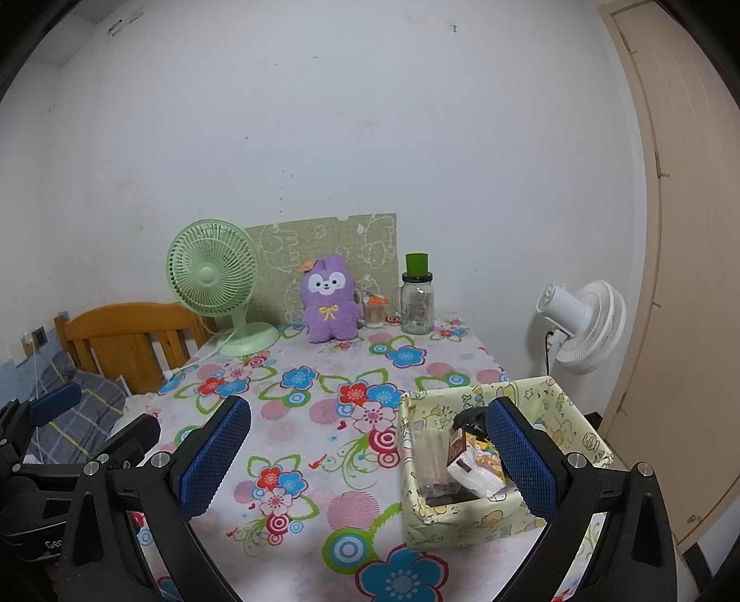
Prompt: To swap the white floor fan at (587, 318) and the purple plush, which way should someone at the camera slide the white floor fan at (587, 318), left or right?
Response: left

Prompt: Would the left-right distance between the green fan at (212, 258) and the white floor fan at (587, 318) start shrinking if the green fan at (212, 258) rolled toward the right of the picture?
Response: yes

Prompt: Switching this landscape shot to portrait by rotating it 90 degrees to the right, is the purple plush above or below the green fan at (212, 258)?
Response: below

